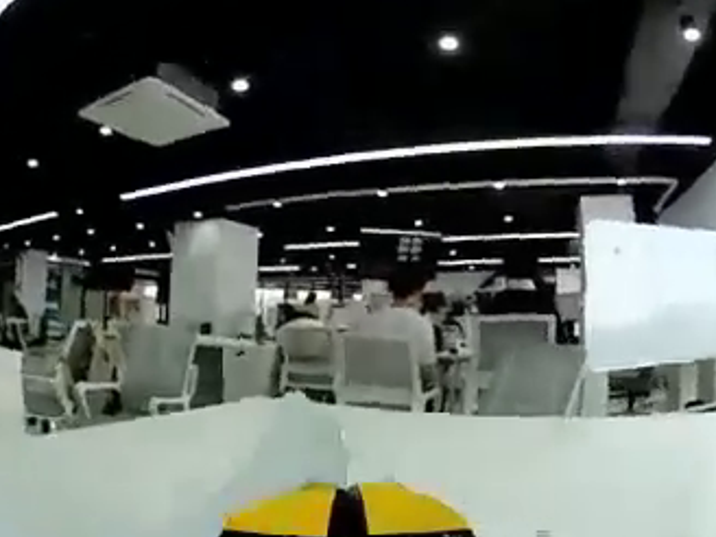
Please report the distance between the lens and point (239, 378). It's about 3.539 m away.
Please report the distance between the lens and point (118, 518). It's about 0.353 m away.
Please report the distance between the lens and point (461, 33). It's about 2.669 m away.
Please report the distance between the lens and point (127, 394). It's about 2.285 m away.
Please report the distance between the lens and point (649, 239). It's about 1.679 m away.
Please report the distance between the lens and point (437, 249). It's about 3.242 m away.
